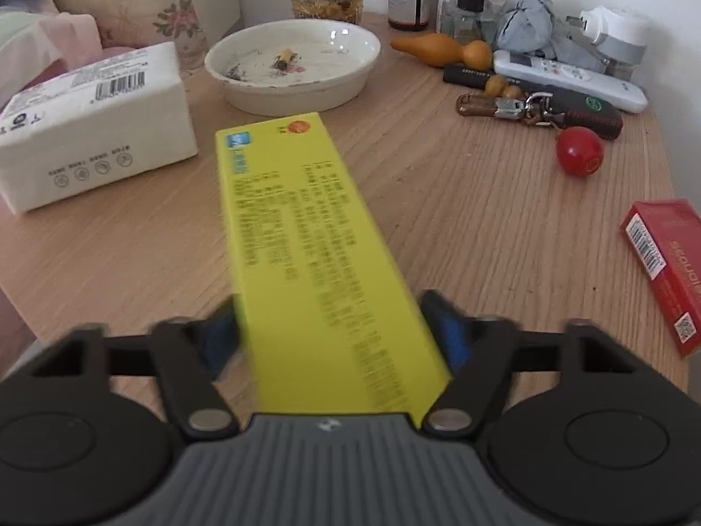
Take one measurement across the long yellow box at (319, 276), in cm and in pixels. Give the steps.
Actual size ≈ 5.1 cm
Edges: (235, 298), (392, 258)
Size in pixels = √((392 - 235)² + (298 - 258)²) = 162 px
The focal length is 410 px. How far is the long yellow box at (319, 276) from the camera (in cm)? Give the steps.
Depth = focal length × actual size / size in pixels = 410 × 5.1 / 162 = 12.9 cm
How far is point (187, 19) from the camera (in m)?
0.435
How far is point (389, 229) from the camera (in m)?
0.194
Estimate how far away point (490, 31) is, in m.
0.316
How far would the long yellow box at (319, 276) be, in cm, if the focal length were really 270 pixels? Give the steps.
Depth = focal length × actual size / size in pixels = 270 × 5.1 / 162 = 8.5 cm
